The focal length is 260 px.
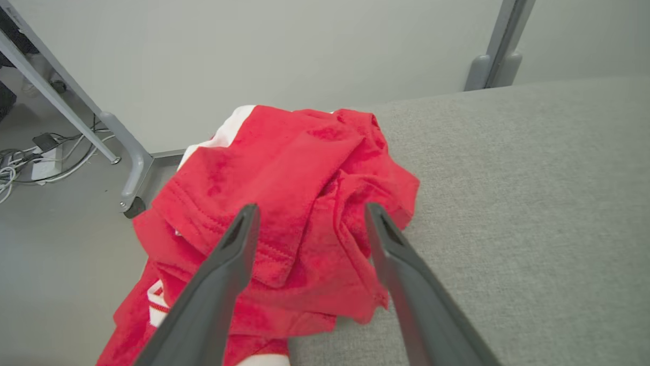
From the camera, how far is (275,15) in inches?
21.01

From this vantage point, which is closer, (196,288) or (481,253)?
(196,288)

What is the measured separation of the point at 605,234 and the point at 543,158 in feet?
0.273

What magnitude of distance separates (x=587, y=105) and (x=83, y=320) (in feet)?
3.387

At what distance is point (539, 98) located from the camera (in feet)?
1.024

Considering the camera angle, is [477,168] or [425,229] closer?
[425,229]

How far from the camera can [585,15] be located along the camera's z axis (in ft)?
1.768

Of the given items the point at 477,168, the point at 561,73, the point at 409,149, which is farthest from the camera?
the point at 561,73

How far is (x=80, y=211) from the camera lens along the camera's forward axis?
83.1cm

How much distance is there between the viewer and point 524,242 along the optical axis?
0.637ft

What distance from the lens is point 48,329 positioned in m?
0.589

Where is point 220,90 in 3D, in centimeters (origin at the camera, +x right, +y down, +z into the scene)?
(-26.3, -23.2, 65.9)

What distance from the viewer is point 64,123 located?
1.215 meters

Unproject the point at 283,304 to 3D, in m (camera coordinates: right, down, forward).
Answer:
(-0.021, 0.062, 0.132)

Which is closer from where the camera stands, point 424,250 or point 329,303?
point 329,303

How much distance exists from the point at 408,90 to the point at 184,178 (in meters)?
0.656

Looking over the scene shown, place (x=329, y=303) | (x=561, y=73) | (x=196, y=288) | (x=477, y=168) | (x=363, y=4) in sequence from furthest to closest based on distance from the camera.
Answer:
(x=561, y=73) → (x=363, y=4) → (x=477, y=168) → (x=329, y=303) → (x=196, y=288)

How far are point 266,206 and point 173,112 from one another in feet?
2.390

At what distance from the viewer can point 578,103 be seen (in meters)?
0.296

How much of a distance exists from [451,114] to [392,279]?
290 millimetres

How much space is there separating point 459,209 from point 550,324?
96 millimetres

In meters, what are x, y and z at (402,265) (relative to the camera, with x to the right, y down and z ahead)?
(0.022, 0.023, 0.074)

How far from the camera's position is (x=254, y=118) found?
0.209 metres
